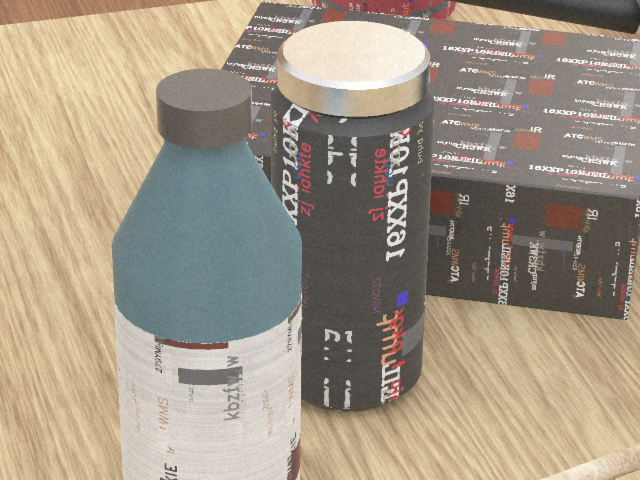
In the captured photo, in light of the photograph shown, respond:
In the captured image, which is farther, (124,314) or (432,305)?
(432,305)

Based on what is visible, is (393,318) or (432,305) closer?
(393,318)

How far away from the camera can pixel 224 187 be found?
60.4cm

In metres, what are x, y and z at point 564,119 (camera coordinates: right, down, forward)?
(0.109, -0.054, 0.860)

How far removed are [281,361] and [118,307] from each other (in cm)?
5.6

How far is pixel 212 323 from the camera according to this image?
2.007 ft

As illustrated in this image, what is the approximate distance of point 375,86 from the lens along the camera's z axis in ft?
2.281

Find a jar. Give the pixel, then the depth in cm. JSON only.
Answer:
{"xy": [356, 204], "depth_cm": 71.6}

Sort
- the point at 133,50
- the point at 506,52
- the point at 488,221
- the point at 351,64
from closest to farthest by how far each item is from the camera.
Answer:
the point at 351,64 → the point at 488,221 → the point at 506,52 → the point at 133,50

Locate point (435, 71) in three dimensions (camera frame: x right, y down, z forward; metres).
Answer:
(0.054, -0.079, 0.900)

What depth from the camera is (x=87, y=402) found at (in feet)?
2.543

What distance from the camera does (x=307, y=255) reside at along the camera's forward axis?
28.85 inches

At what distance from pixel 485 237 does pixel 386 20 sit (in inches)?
6.60

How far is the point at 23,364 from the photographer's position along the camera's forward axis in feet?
2.617

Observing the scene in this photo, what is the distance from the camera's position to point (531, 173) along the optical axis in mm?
817

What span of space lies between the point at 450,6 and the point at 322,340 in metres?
0.384

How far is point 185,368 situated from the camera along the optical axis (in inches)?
24.45

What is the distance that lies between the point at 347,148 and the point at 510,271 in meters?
0.154
